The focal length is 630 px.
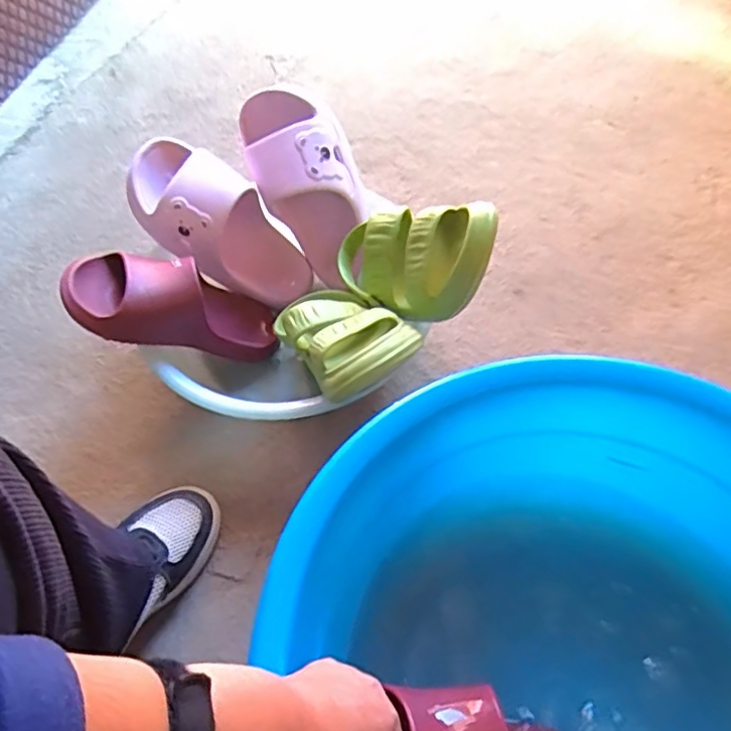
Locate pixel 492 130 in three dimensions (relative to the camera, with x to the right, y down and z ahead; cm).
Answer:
(19.3, -35.8, 94.6)

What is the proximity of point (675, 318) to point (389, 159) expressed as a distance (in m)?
0.448

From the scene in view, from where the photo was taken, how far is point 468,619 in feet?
1.813

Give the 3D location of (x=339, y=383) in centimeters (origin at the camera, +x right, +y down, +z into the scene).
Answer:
(-2.2, 1.4, 53.0)

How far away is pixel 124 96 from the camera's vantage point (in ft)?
3.379

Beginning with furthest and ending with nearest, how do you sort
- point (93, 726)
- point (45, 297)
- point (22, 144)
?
1. point (22, 144)
2. point (45, 297)
3. point (93, 726)

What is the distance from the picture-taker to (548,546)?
0.576m

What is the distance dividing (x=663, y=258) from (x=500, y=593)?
48.8cm

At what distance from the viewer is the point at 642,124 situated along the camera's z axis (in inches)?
37.45

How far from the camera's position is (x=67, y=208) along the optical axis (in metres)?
0.872

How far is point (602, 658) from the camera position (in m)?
0.527

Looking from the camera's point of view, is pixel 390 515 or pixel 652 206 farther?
pixel 652 206

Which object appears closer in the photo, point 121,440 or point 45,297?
point 121,440

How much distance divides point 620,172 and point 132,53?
84.3 cm

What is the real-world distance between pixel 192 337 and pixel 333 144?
0.878 ft

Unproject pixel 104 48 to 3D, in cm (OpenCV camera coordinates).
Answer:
(-47.4, -57.5, 109.6)

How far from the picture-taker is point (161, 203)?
2.179ft

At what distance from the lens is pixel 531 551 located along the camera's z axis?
576mm

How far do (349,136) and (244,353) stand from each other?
0.440 m

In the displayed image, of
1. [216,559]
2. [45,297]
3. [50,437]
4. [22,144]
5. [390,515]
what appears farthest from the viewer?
[22,144]

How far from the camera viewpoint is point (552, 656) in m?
0.534

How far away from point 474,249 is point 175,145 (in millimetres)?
383
